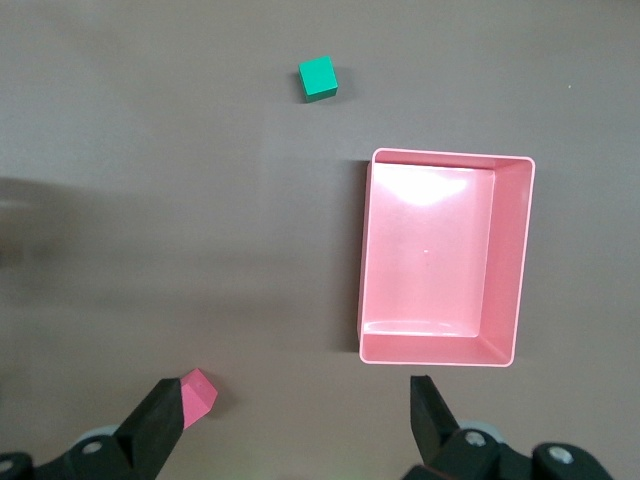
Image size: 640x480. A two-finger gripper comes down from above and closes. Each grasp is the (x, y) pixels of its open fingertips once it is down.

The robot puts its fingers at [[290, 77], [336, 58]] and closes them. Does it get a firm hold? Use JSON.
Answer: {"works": true}

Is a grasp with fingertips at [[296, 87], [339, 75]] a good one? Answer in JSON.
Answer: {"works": true}

